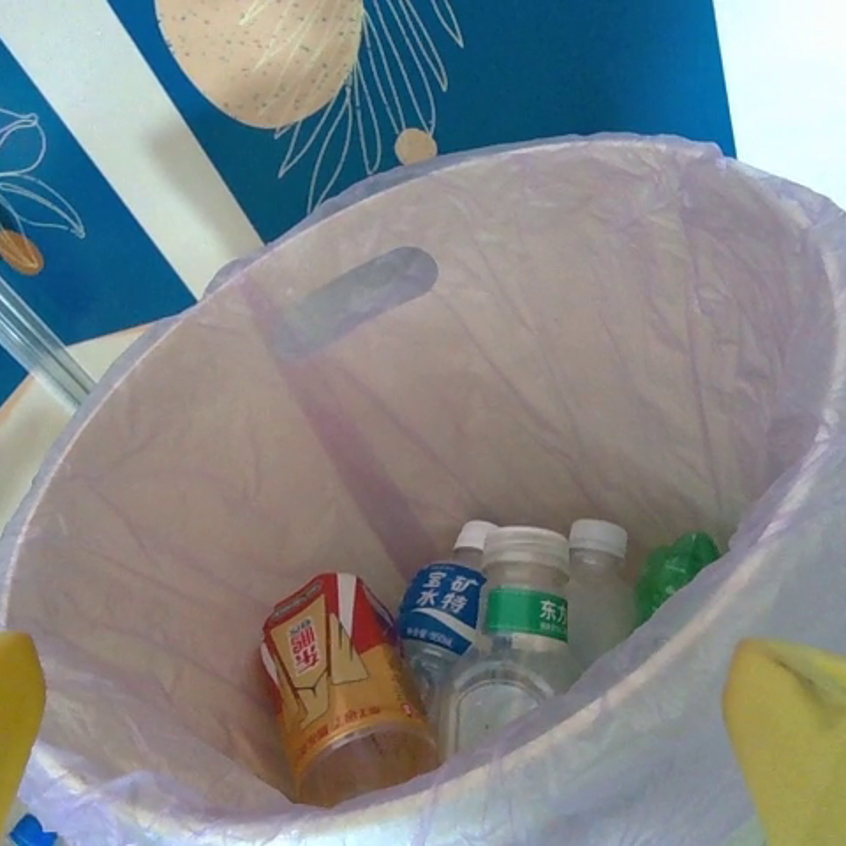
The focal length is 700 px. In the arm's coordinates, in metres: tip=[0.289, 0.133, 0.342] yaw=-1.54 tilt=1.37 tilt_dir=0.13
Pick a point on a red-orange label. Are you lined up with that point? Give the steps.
Red-orange label: pixel (328, 651)
Spot straight below the gripper: (471, 769)
Offset right in the image: about -0.095 m
Offset up in the image: about 0.110 m
Image right, in the arm's axes = (cos(yaw), sin(yaw)) = (cos(-1.54), sin(-1.54)) = (0.031, -1.000)
Image up, in the arm's axes = (-sin(yaw), cos(yaw)) = (1.000, 0.031)
Move = offset right * image right + offset up * image up = -0.095 * (0.031, -1.000) + 0.110 * (1.000, 0.031) = (0.107, 0.098) m
New position = tip + move = (0.289, 0.133) + (0.107, 0.098) = (0.396, 0.231) m
Length of the move = sqrt(0.107^2 + 0.098^2) = 0.145 m
Lined up (within 0.02 m)? 0.145 >= 0.02, so no
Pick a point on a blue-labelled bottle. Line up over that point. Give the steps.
Blue-labelled bottle: pixel (437, 624)
Spot straight below the gripper: (471, 769)
Offset right in the image: about -0.067 m
Offset up in the image: about 0.152 m
Image right, in the arm's axes = (cos(yaw), sin(yaw)) = (cos(-1.54), sin(-1.54)) = (0.031, -1.000)
Image up, in the arm's axes = (-sin(yaw), cos(yaw)) = (1.000, 0.031)
Move = offset right * image right + offset up * image up = -0.067 * (0.031, -1.000) + 0.152 * (1.000, 0.031) = (0.150, 0.072) m
New position = tip + move = (0.289, 0.133) + (0.150, 0.072) = (0.439, 0.205) m
Length of the move = sqrt(0.150^2 + 0.072^2) = 0.166 m
Lined up already (within 0.02 m)? 0.166 >= 0.02, so no
